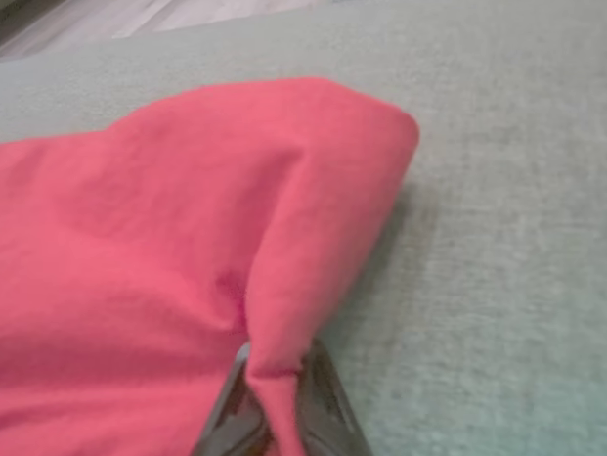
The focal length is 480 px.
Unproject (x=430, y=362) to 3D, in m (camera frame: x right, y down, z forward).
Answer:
(0.025, 0.027, 0.094)

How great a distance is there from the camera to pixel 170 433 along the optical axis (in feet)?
0.283

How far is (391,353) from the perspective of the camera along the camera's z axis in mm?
98

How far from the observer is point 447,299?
0.105m

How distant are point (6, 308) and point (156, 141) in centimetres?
5.8

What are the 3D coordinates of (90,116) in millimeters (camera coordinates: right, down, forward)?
(-108, -56, 252)

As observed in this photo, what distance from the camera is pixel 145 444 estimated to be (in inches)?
3.34

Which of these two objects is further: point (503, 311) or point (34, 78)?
point (34, 78)

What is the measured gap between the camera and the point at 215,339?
0.331ft

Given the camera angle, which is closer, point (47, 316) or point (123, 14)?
point (47, 316)

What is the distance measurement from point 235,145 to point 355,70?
97 mm

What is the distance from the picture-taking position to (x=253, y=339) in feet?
0.293

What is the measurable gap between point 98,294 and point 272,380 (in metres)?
0.050

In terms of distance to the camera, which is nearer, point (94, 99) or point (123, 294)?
point (123, 294)

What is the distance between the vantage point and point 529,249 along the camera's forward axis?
0.110 metres

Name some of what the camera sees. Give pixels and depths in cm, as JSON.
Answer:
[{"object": "red fabric", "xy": [40, 315], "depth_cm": 10.6}]

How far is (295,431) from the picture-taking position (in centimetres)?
7.5

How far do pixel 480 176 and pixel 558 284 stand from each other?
40 mm
